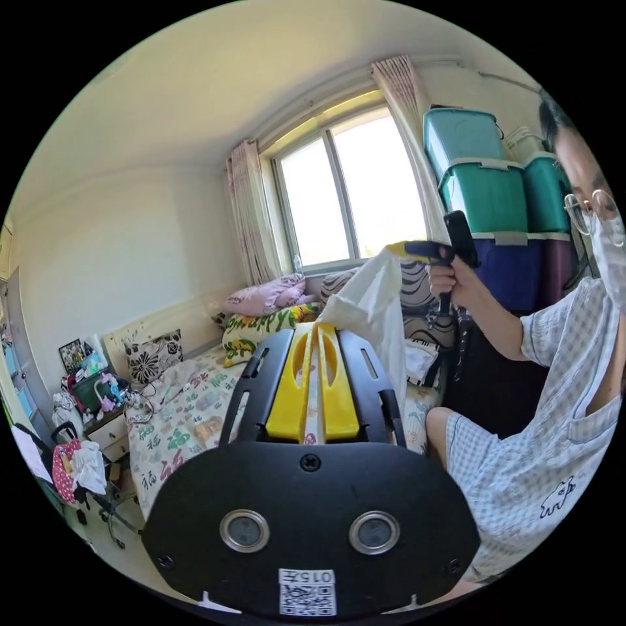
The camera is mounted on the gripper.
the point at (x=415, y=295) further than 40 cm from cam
Yes.

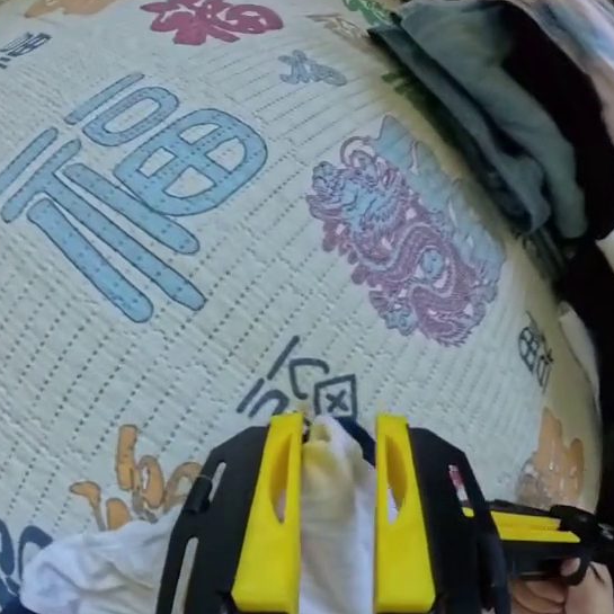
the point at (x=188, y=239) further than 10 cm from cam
Yes.

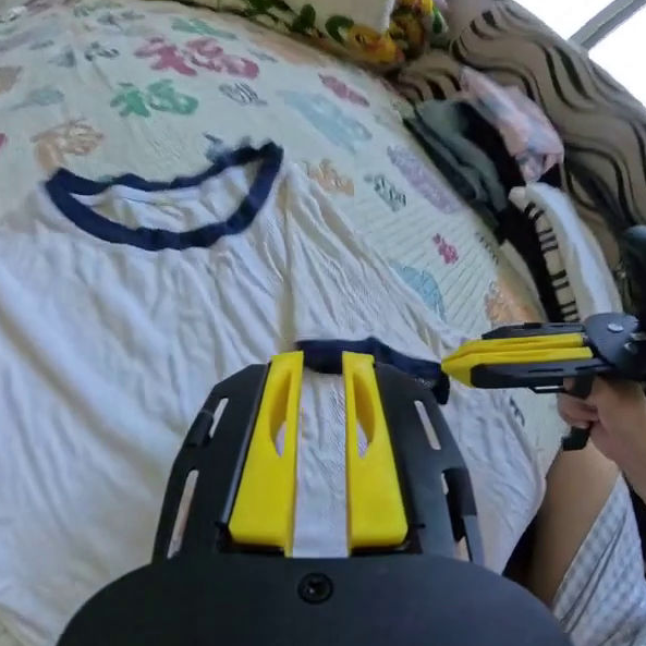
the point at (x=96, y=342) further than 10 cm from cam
Yes.

